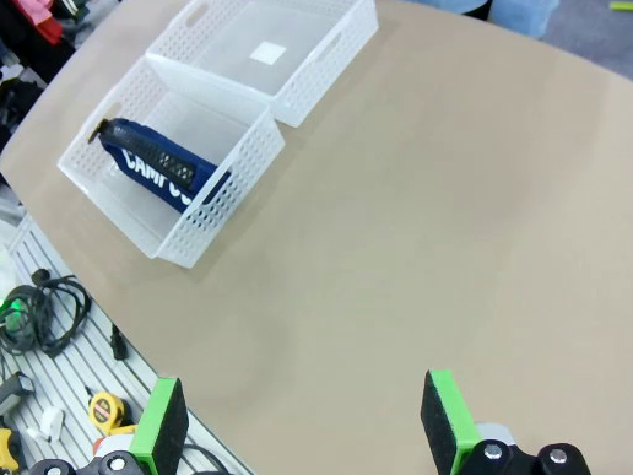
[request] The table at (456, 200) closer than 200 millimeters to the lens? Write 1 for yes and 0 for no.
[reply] 0
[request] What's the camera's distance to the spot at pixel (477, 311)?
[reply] approximately 394 millimeters
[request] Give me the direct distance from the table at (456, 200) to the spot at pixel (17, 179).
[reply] approximately 806 millimeters
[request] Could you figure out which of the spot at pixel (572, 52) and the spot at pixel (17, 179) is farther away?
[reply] the spot at pixel (572, 52)
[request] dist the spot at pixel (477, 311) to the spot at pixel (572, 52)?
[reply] approximately 1623 millimeters
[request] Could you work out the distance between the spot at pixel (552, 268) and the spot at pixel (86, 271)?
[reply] approximately 586 millimeters
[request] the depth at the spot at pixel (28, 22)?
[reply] approximately 1442 millimeters
